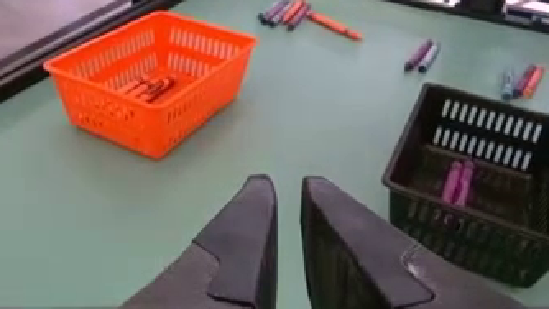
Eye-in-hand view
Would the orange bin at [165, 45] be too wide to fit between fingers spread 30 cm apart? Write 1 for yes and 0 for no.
0

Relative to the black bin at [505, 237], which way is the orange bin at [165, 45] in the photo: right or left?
Left

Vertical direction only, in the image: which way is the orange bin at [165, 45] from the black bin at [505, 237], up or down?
Up

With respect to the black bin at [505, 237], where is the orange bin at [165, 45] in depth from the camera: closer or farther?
Farther

